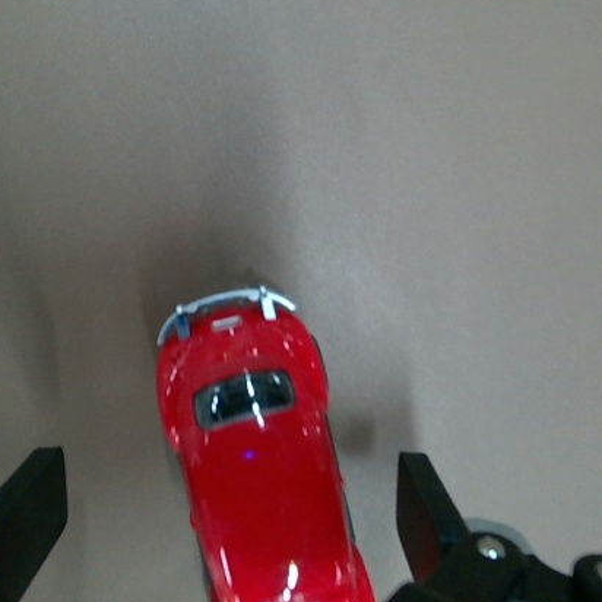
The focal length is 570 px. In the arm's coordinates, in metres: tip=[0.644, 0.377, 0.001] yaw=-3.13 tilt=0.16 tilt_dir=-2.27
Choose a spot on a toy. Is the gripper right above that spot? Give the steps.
Toy: at (243, 386)
Going straight down, the gripper lands at: (236, 466)
Error right in the image ~ 0.001 m
Error up in the image ~ 0.029 m
Image right, in the arm's axes = (cos(yaw), sin(yaw)) = (cos(-3.13), sin(-3.13)) = (-1.000, -0.012)
Image up, in the arm's axes = (-sin(yaw), cos(yaw)) = (0.012, -1.000)
Move = error right * image right + error up * image up = 0.001 * (-1.000, -0.012) + 0.029 * (0.012, -1.000) = (-0.001, -0.029) m
Target = tip + move = (0.644, 0.377) + (-0.001, -0.029) = (0.643, 0.348) m
Length of the move = sqrt((-0.001)**2 + (-0.029)**2) = 0.029 m
Lined up (within 0.02 m)? 0.029 >= 0.02, so no
